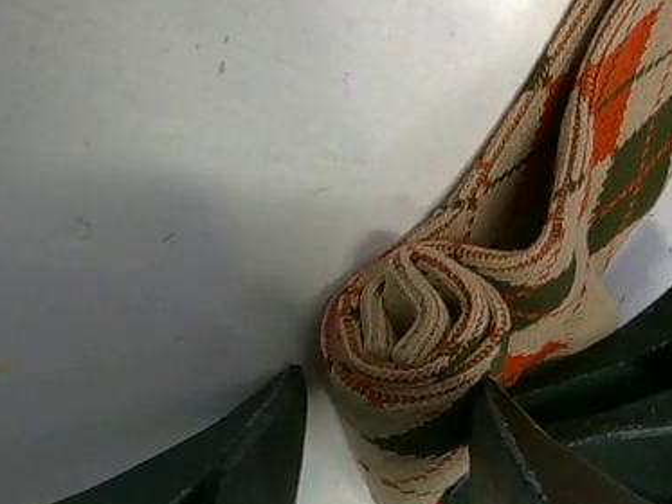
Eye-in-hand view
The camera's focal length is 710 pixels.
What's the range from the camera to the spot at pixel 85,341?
11.5 centimetres

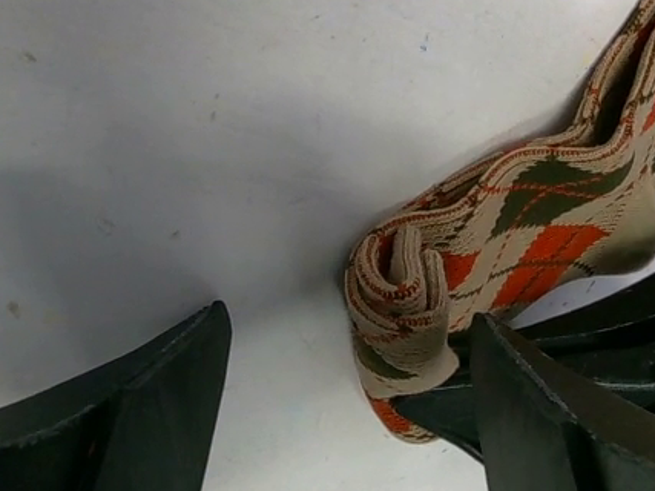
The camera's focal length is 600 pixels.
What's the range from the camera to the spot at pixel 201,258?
14.3 centimetres

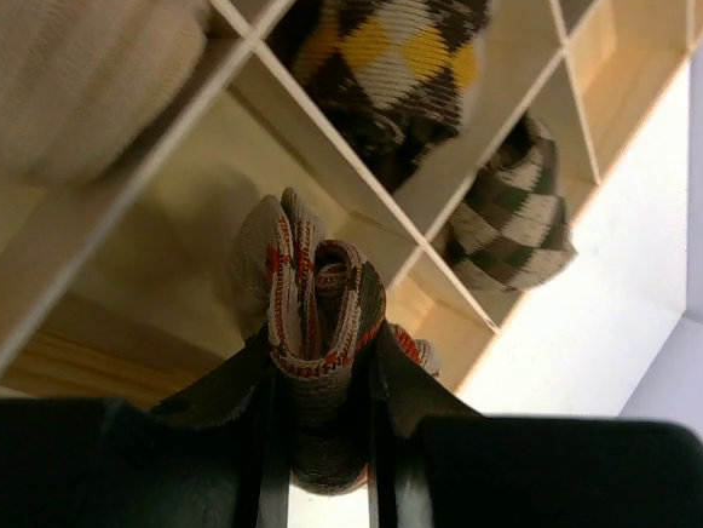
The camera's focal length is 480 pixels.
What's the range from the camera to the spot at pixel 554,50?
20.6 centimetres

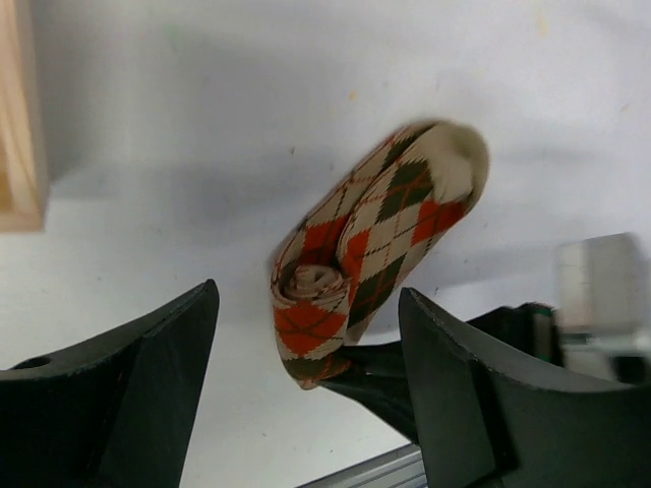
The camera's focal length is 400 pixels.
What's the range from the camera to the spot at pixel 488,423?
6.9 centimetres

